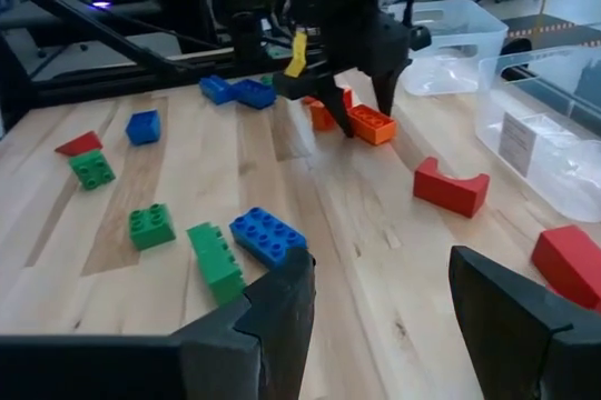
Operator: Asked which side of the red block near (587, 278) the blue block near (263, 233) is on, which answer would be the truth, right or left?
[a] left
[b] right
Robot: a
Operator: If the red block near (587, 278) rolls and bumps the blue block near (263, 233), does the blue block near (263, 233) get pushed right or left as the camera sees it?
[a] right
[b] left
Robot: b
